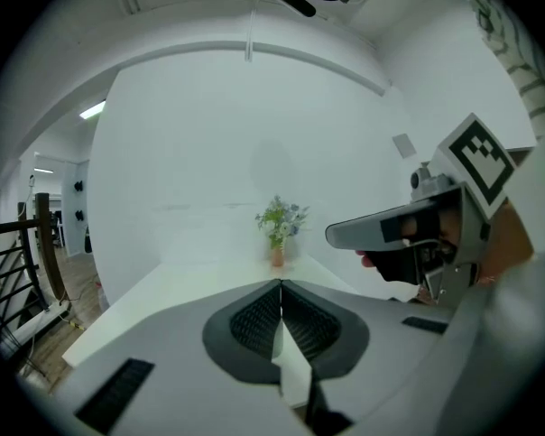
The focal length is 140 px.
**Question:** how about pixel [336, 264], is it farther than 200 cm from the camera
**Answer:** no

**Question:** How far back from the lens is pixel [179, 284]?
**Answer:** 43.5 cm

**Question:** Find which of pixel [164, 290] and pixel [177, 180] lies farther from the camera.
**Answer:** pixel [177, 180]

**Question:** How far would I have to move to get from pixel [179, 284] to pixel [164, 290] in a straight line?
**Answer:** 5.9 cm

**Question:** Along the viewing direction, how far away is pixel [281, 187]?
**Answer:** 68.6 cm

**Question:** is pixel [342, 174] more distant from the lens than pixel [179, 292]
**Answer:** yes

**Question:** Straight-line distance, pixel [177, 180] to pixel [336, 264]?
**Answer:** 101.4 cm

